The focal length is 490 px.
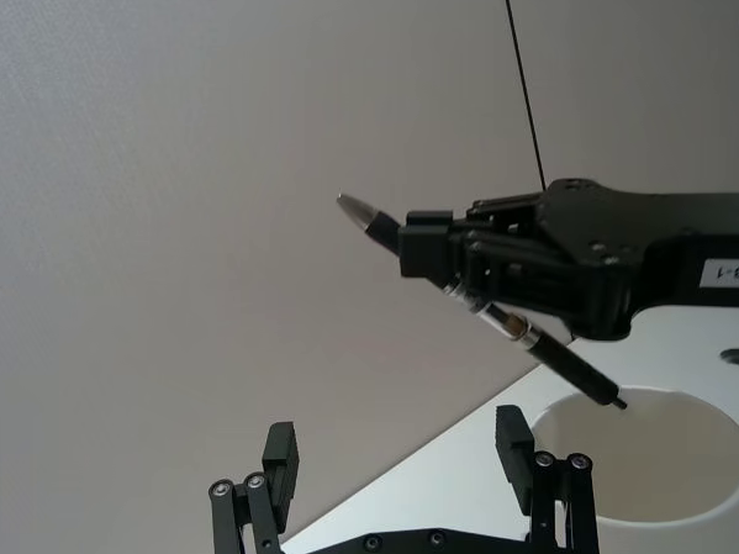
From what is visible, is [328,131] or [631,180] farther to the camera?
[631,180]

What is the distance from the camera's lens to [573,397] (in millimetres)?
244

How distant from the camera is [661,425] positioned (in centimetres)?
22.7

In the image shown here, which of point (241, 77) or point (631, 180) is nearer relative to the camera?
point (241, 77)

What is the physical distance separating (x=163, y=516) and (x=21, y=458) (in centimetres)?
9.4

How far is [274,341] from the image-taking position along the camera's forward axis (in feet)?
1.144

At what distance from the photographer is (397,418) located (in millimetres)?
410

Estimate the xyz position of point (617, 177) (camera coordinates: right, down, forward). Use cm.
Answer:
(26.5, -10.7, 51.1)

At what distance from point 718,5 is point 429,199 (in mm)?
464

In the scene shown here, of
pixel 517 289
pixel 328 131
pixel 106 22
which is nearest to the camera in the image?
pixel 517 289

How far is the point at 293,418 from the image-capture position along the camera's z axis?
0.362 m

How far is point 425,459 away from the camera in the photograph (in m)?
0.410

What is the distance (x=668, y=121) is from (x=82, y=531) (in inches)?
25.88

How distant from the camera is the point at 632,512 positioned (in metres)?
0.245

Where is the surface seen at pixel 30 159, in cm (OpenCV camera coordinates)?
(-18.8, -6.5, 26.8)

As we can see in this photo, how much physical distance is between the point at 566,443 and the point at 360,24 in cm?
30.7

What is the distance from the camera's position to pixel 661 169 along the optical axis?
1.787 feet

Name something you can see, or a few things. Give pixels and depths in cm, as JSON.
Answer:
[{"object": "pen", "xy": [560, 357], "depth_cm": 19.2}]
